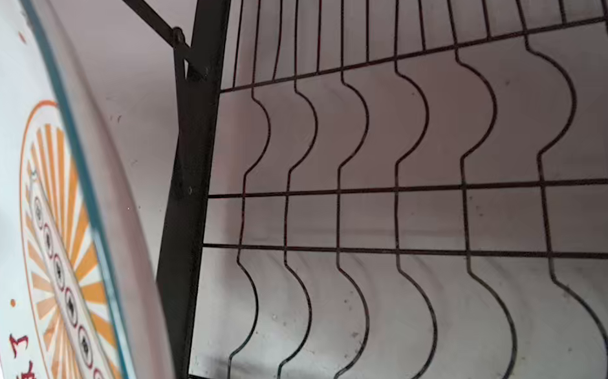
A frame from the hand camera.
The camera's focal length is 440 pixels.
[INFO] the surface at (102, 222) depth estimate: 60 millimeters
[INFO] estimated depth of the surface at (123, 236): 61 millimeters
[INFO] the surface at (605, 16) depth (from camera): 298 millimeters
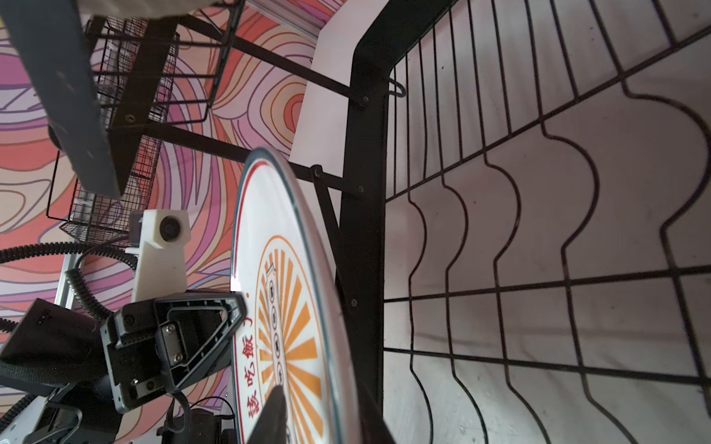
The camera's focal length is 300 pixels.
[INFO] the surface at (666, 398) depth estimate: 136 millimeters
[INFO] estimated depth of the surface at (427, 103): 275 millimeters
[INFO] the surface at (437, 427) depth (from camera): 208 millimeters
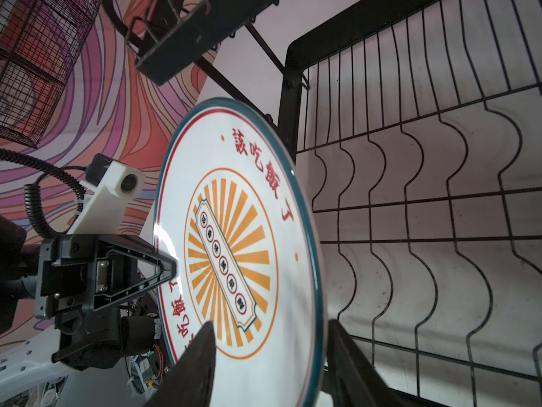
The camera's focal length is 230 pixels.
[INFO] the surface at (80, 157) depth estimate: 570 millimeters
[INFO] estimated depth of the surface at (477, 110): 218 millimeters
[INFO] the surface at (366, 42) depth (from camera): 326 millimeters
